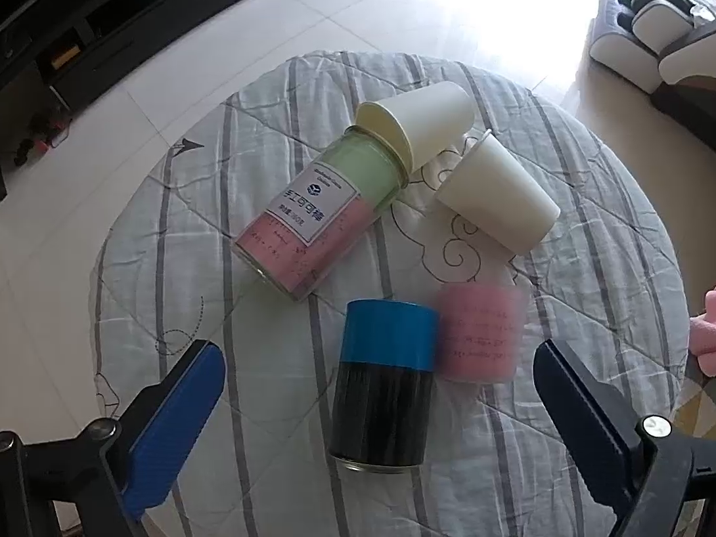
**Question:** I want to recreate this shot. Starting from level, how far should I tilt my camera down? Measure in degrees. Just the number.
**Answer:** 73

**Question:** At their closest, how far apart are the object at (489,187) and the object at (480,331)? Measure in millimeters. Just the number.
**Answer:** 42

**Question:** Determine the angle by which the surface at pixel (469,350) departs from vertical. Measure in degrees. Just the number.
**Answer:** 64

